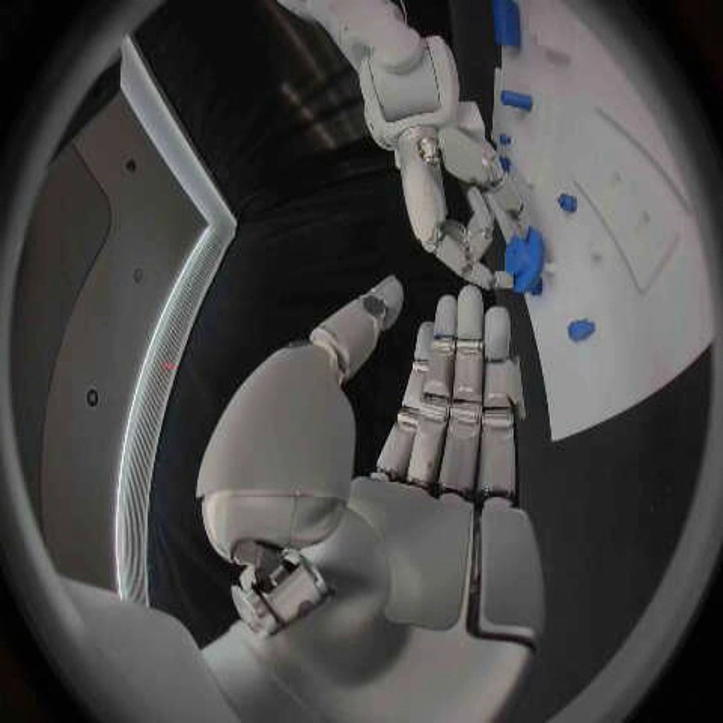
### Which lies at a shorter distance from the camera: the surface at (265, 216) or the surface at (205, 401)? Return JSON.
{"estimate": "surface at (205, 401)"}

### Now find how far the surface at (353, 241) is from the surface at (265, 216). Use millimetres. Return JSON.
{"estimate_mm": 974}

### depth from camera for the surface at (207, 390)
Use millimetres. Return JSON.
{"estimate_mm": 967}

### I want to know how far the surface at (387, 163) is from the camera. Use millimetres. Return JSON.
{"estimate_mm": 1058}

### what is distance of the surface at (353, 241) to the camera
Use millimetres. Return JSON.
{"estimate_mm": 988}

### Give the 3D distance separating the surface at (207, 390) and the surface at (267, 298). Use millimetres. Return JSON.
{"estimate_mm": 558}

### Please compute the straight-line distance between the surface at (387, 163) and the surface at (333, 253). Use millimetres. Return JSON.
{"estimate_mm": 639}

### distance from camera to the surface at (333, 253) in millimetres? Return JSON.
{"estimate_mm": 997}

